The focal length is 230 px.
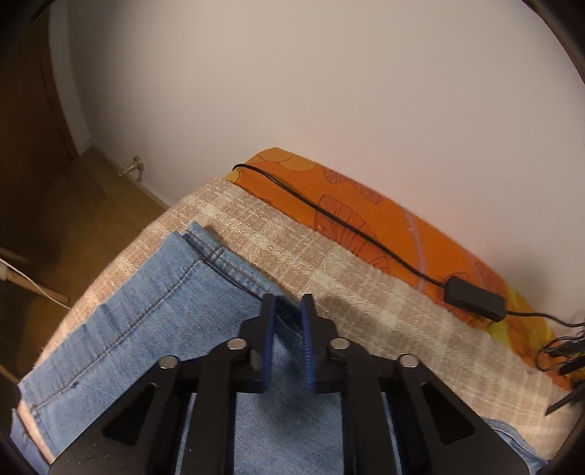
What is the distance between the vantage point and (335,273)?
5.37 inches

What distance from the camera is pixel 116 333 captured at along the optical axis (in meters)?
0.09

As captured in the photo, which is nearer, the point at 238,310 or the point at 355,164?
the point at 238,310

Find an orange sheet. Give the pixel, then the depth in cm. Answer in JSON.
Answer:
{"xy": [384, 219], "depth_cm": 17.4}

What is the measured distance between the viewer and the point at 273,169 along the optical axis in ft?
0.65

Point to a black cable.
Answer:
(347, 227)

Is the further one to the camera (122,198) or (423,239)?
(122,198)

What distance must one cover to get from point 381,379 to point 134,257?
0.15 meters

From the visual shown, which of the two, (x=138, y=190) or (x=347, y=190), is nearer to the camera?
(x=347, y=190)

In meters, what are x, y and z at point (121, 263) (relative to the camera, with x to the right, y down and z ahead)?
(-0.114, 0.013, 0.122)

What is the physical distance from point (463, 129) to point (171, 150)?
1.390 ft

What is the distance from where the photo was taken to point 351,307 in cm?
12.4

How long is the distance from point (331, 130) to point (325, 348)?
17.0 cm

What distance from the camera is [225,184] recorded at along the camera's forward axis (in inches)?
6.77

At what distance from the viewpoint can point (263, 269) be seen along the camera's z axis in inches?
5.21

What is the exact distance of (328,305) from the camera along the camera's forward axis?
0.12 meters

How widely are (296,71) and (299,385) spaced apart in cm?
22.1

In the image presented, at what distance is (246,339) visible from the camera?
8.0 cm

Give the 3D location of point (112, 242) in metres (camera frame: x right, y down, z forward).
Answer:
(-0.499, -0.005, 0.489)
